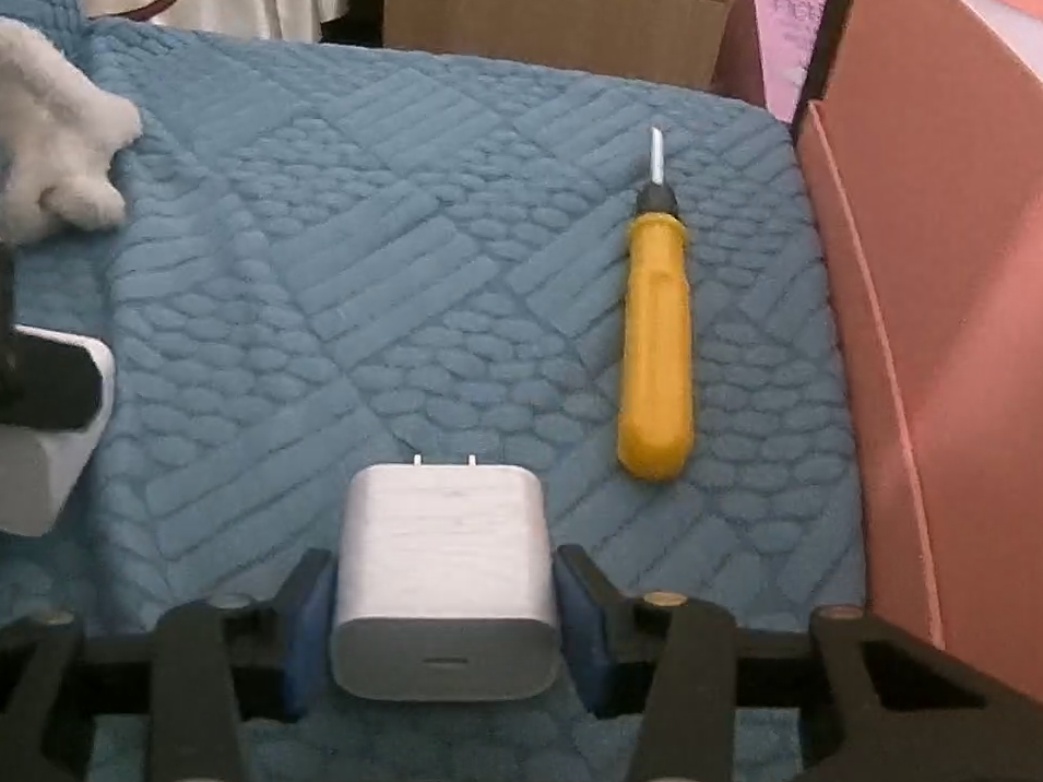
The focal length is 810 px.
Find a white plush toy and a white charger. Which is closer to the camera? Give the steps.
White plush toy: at (58, 128), depth ≈ 24.4 cm
White charger: at (447, 612), depth ≈ 12.3 cm
Depths: 12.3 < 24.4
Closer to the camera: white charger
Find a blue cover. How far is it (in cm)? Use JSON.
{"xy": [368, 257], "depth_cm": 26.6}
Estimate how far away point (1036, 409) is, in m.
0.127
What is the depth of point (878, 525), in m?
0.184
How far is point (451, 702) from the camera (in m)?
0.164
